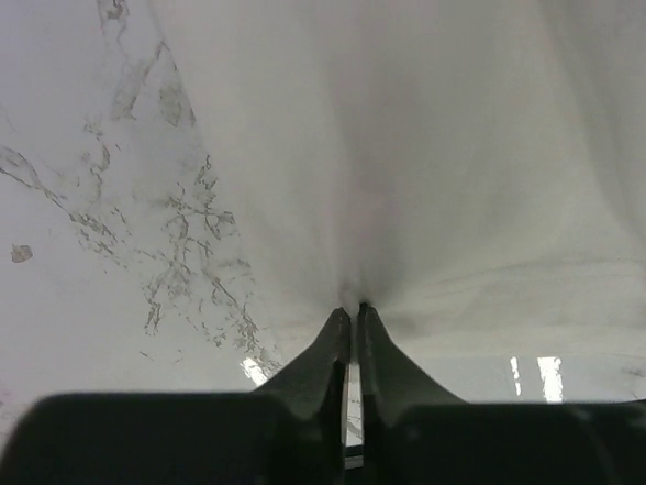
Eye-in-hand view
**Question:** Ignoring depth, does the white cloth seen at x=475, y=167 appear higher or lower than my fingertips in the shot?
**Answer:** higher

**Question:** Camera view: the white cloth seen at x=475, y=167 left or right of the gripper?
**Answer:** right

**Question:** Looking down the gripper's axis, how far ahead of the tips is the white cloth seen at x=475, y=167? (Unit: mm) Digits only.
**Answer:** 31

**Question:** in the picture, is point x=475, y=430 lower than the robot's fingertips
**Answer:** yes

